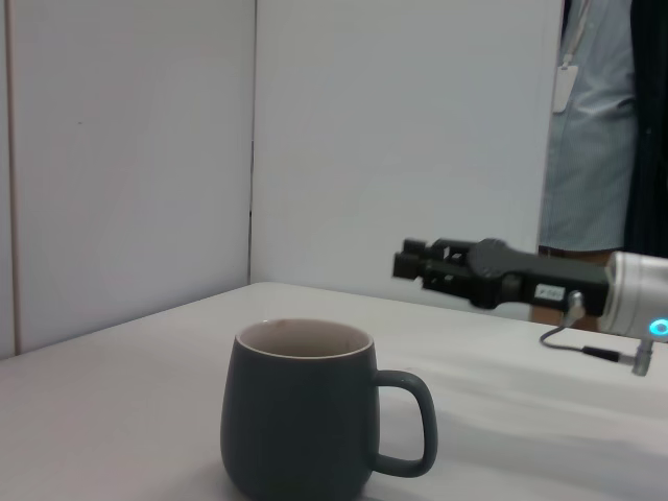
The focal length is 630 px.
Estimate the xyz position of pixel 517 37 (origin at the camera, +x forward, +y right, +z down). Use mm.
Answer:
(720, 213, -243)

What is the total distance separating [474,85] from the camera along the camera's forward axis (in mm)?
748

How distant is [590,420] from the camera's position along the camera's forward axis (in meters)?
0.479

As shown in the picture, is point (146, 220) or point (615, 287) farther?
point (146, 220)

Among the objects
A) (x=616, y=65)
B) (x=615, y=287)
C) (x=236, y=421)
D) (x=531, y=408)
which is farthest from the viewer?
(x=616, y=65)

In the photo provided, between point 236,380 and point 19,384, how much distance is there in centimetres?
26.2

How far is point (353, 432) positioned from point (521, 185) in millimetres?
494

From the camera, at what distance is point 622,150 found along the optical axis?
3.291 ft

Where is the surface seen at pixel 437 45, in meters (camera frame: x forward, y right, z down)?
(0.756, 0.131, -0.246)

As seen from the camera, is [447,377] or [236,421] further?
[447,377]

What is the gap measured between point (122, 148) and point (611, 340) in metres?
0.554

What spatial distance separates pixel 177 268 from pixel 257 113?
0.250 m

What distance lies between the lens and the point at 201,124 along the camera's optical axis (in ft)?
2.519

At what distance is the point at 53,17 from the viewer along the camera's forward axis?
1.843ft

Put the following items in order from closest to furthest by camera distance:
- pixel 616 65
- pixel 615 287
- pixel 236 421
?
pixel 236 421
pixel 615 287
pixel 616 65

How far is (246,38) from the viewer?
82.6 cm

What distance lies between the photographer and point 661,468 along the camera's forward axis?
0.408 m

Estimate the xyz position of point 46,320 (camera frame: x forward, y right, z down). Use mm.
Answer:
(601, -263, 63)

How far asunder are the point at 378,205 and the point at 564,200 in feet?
1.251

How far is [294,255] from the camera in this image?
34.92 inches

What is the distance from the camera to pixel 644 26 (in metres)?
0.954

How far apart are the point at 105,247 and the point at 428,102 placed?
40.9cm
